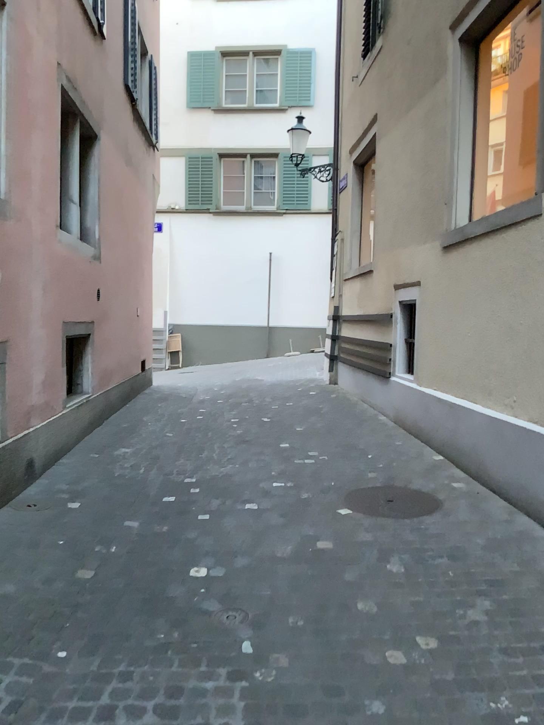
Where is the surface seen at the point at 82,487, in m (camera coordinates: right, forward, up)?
(-1.42, 4.53, -1.00)

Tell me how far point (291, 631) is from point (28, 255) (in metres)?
3.12

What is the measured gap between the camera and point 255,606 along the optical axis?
285cm

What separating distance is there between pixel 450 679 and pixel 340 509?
1.86m

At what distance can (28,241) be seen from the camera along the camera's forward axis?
4.28 meters

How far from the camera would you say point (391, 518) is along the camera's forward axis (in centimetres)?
394

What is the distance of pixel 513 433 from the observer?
4332 millimetres

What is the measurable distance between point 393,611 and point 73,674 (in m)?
1.41

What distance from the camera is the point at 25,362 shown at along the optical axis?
429 cm

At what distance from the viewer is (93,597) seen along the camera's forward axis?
2904 mm

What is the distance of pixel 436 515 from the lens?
3.96 meters

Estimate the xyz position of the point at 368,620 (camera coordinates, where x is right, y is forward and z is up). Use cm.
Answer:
(44, 271, -120)

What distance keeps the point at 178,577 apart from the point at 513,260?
3.20 m

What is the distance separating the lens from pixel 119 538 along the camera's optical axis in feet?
11.9

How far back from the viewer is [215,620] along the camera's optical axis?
272 centimetres

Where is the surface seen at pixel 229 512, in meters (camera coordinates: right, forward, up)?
(-0.28, 4.11, -1.08)

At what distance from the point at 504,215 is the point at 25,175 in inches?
138

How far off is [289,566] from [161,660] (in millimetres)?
1009
